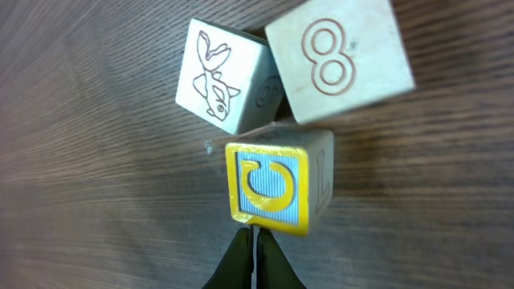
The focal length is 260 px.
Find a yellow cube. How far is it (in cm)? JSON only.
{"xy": [281, 160], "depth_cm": 7.9}
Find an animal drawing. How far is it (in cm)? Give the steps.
Pixel: (211, 87)
Edges: (204, 32), (223, 120)
Apparent size = sqrt((223 - 204)^2 + (120 - 32)^2) = 90 px
Real size ≈ 2.8 cm
Depth = focal length * real size / apparent size = 260 * 2.8 / 90 = 8.1 cm
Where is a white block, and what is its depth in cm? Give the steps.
Pixel: (336, 43)
Edges: (279, 70), (400, 33)
Apparent size = sqrt((400 - 279)^2 + (70 - 33)^2) = 127 px
Real size ≈ 3.0 cm
Depth = focal length * real size / apparent size = 260 * 3.0 / 127 = 6.1 cm
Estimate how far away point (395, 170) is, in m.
0.091
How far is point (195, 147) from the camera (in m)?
0.137
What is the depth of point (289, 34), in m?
0.069
